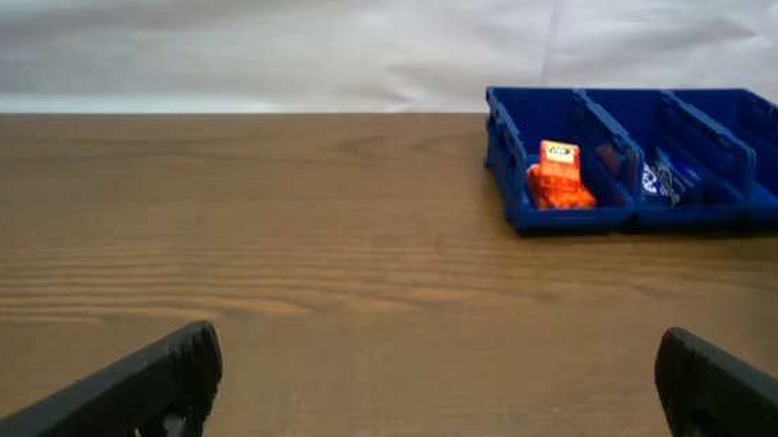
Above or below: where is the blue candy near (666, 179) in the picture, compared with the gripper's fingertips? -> above
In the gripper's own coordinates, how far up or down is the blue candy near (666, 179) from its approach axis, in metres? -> down by 0.11
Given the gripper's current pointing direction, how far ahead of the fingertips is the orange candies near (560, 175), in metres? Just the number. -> 0.30
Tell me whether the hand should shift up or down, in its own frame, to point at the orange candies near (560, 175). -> down
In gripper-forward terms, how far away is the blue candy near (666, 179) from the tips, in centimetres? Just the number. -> 33
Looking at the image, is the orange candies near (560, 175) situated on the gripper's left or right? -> right
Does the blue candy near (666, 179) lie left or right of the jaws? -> right
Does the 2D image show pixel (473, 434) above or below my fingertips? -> below
